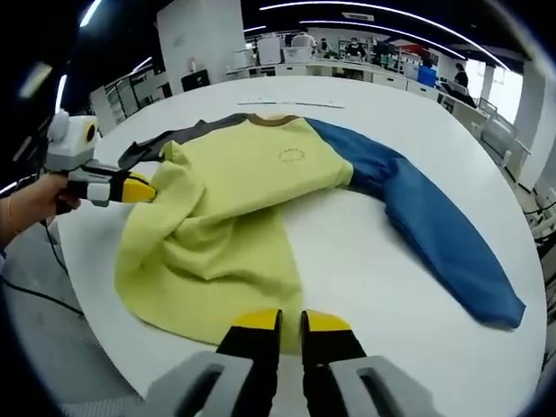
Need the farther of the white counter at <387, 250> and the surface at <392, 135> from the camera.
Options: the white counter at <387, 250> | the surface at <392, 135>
the surface at <392, 135>
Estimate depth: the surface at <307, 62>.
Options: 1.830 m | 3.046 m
1.830 m
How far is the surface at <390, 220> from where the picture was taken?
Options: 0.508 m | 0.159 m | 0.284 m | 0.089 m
0.159 m
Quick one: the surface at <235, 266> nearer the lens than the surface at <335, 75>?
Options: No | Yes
Yes
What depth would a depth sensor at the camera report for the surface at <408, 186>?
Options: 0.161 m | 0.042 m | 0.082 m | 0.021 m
0.161 m
